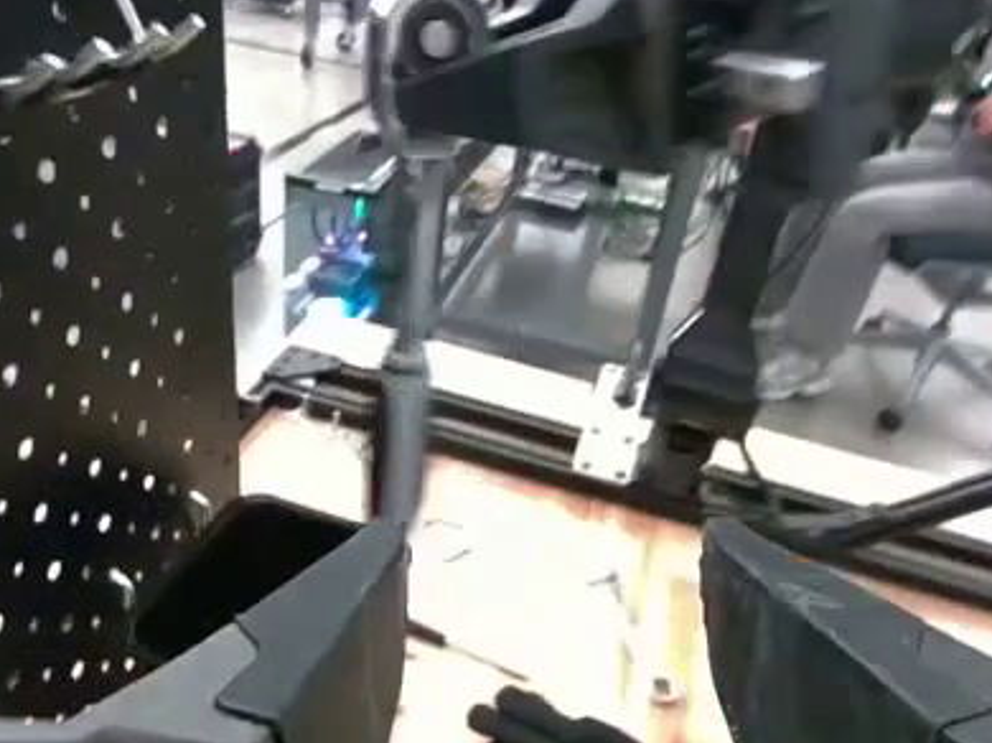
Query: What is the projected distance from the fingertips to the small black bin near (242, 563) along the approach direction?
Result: 8.1in more.
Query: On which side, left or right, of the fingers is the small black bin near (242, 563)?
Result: Looks like left.
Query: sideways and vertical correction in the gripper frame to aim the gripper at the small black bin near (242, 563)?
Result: Go 4.5in to the left and 4.7in down.
